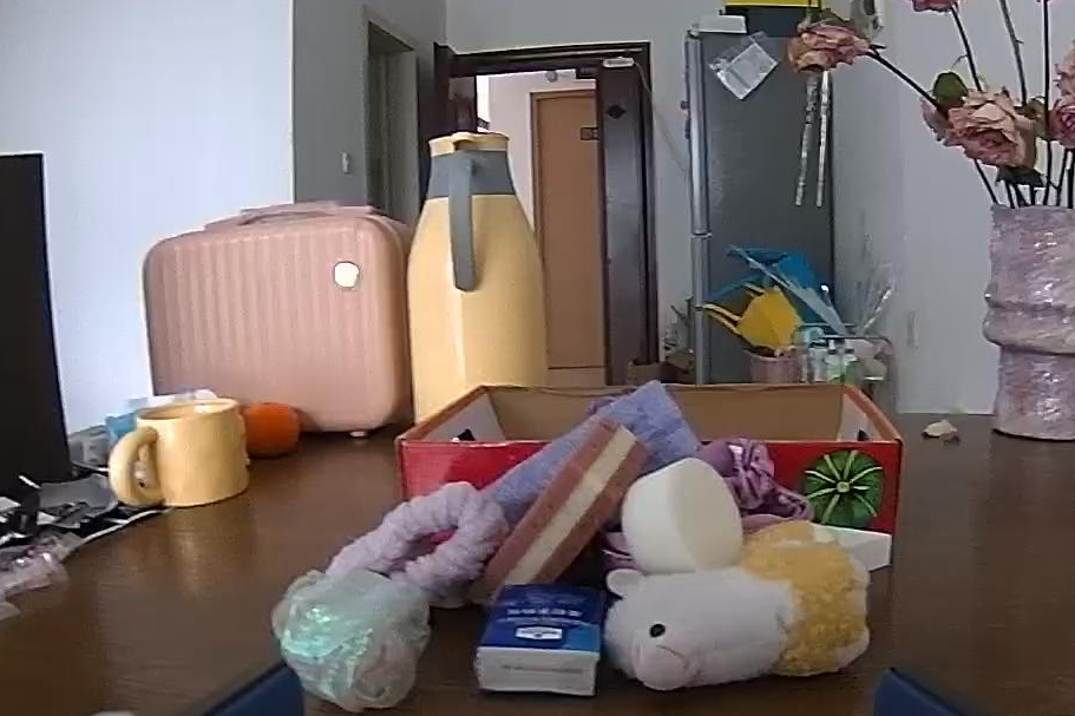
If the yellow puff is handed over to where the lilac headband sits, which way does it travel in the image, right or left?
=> left
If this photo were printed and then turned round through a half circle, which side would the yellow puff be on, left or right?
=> left
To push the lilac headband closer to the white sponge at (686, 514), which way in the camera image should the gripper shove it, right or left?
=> right
